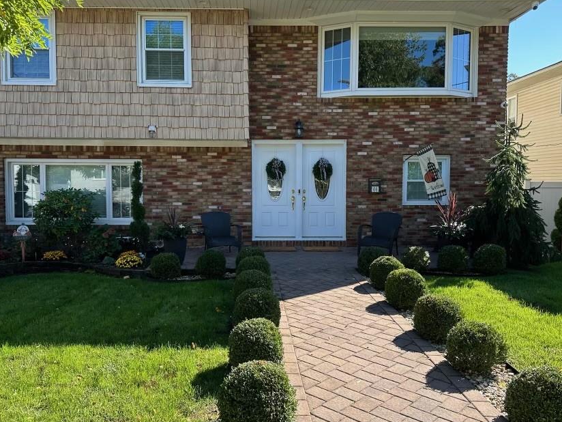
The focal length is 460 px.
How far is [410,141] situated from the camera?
34.9 ft

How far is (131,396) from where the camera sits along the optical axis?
11.5 feet

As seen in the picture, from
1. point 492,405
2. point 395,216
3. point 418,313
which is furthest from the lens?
point 395,216

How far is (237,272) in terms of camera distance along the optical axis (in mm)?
6673

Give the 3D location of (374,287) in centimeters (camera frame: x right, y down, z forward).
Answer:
(142, 116, 697)

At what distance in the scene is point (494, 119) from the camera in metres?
10.7

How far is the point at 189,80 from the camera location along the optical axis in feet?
31.8

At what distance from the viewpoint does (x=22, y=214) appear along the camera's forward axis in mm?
10356

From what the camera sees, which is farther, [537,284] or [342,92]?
[342,92]

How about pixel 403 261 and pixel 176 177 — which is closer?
pixel 403 261

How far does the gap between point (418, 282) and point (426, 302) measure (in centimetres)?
93

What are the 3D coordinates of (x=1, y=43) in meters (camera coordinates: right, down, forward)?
(-2.77, -1.66, 4.47)

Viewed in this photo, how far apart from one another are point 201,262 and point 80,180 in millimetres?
4687

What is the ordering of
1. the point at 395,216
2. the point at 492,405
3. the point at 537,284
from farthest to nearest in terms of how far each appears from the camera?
1. the point at 395,216
2. the point at 537,284
3. the point at 492,405

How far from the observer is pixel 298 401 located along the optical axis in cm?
344

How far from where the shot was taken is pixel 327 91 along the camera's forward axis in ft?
34.4

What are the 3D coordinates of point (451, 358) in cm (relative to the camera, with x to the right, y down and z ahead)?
(149, 129, 406)

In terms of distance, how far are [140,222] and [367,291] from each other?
5.06 m

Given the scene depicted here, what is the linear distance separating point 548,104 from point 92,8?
15065mm

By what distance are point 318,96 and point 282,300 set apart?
574 centimetres

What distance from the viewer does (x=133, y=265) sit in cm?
812

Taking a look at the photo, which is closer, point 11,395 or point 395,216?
point 11,395

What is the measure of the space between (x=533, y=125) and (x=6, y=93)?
17218 mm
